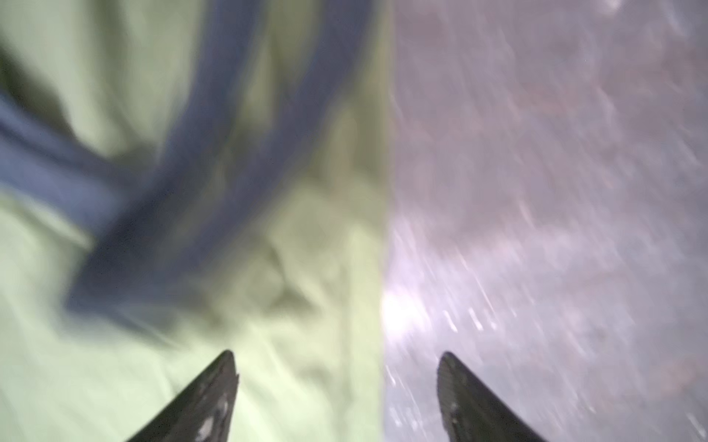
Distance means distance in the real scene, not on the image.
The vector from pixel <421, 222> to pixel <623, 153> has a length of 89 mm.
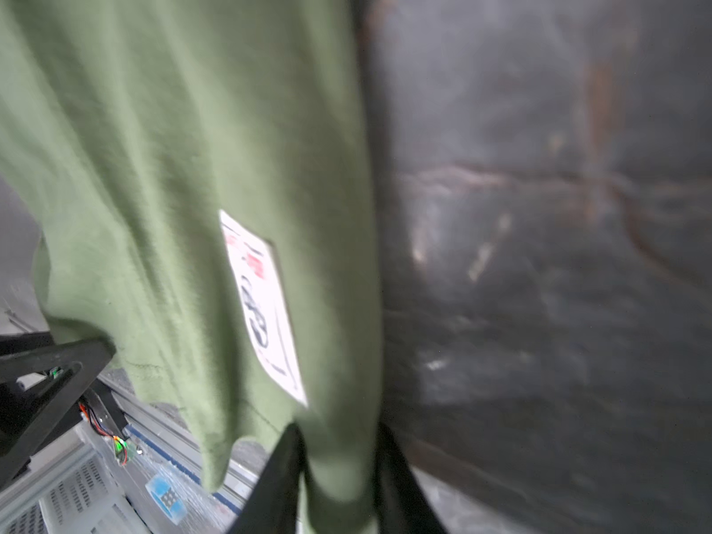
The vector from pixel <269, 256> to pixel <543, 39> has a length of 57 mm.
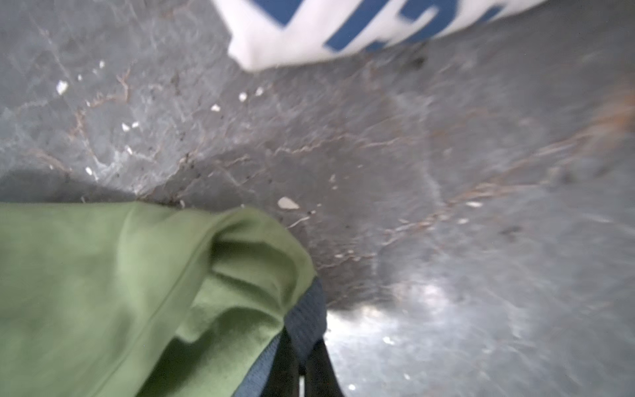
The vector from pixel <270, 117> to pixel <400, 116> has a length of 52 mm.
